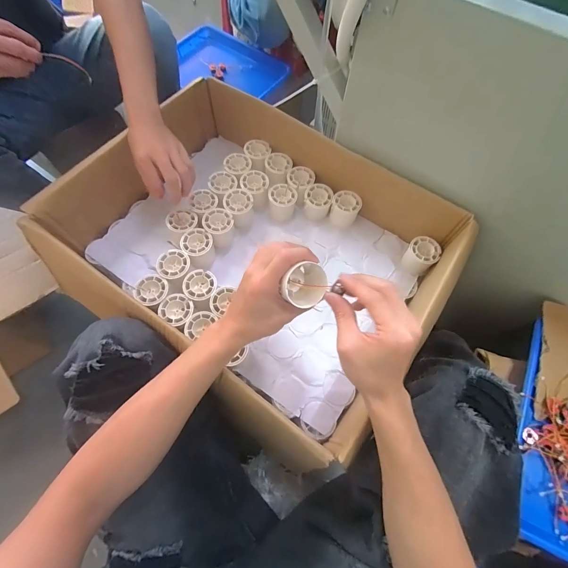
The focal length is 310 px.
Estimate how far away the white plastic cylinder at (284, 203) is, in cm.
61.8
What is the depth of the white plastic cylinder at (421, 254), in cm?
56.9
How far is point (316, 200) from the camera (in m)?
0.593
